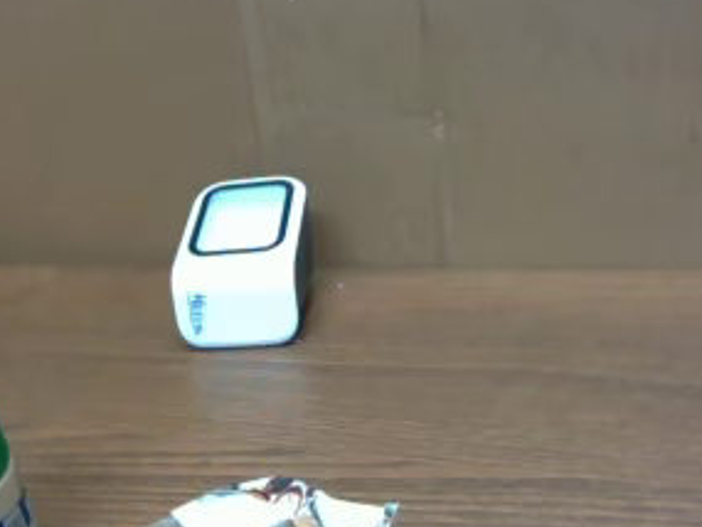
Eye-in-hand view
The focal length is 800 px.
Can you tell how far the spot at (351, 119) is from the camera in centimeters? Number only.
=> 63.2
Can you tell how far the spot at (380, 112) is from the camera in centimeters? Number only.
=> 62.2
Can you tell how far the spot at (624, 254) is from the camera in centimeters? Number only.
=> 60.2
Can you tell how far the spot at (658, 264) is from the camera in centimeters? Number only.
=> 59.7
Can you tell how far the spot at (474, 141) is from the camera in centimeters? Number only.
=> 60.7
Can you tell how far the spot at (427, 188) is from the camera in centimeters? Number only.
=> 63.3
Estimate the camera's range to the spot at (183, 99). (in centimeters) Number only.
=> 67.5
